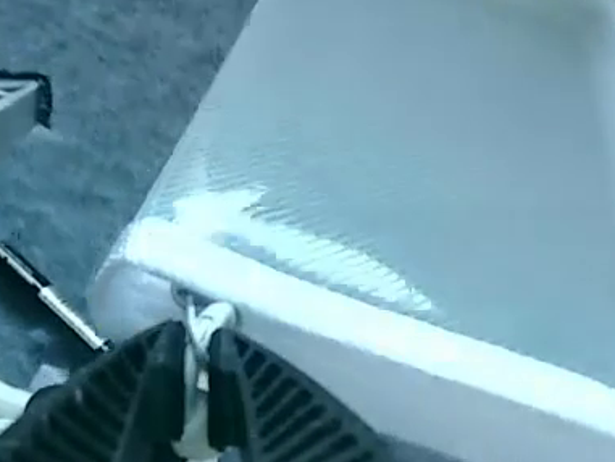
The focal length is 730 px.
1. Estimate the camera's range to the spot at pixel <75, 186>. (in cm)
26cm
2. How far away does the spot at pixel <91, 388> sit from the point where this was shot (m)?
0.10m
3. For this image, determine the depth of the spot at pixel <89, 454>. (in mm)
93mm
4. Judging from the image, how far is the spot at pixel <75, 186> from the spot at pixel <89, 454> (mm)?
187mm
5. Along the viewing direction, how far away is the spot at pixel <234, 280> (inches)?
6in
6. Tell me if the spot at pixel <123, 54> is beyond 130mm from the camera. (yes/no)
Yes
